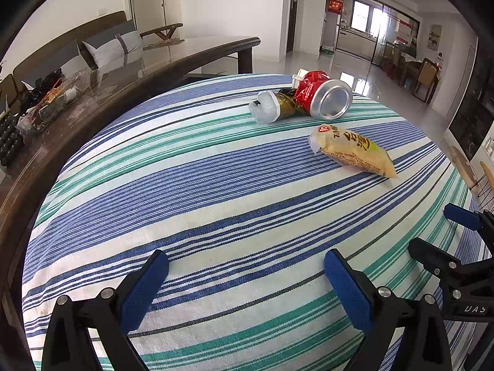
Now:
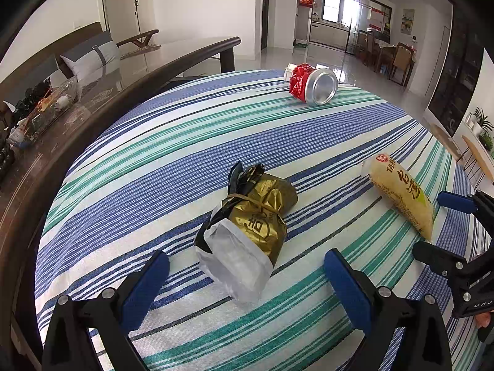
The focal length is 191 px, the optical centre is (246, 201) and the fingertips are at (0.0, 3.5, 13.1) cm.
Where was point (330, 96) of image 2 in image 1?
[341, 112]
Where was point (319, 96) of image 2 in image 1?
[328, 111]
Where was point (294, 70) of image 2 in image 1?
[305, 77]
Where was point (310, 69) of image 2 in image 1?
[323, 78]
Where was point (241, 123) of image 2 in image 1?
[244, 133]
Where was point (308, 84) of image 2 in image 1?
[316, 95]
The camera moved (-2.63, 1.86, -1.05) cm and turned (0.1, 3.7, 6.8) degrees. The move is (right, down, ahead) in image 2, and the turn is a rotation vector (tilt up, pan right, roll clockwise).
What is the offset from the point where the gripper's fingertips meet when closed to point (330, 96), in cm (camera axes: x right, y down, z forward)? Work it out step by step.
In image 1: (341, 112)
Lens distortion: too large to triangulate
Estimated depth ≈ 22.0 cm
Right of the camera ≈ 11.8 cm
Down from the camera ≈ -14.7 cm
Offset = (right, down, depth) - fingertips = (11.8, -14.7, 22.0) - (0.0, 3.5, 13.1) = (11.8, -18.2, 8.9) cm
Between the fingers? no
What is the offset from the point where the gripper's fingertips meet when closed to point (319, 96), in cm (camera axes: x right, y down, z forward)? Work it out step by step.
In image 1: (328, 111)
Lens distortion: too large to triangulate
Estimated depth ≈ 21.1 cm
Right of the camera ≈ 9.6 cm
Down from the camera ≈ -13.8 cm
Offset = (right, down, depth) - fingertips = (9.6, -13.8, 21.1) - (0.0, 3.5, 13.1) = (9.6, -17.3, 8.0) cm
Between the fingers? no
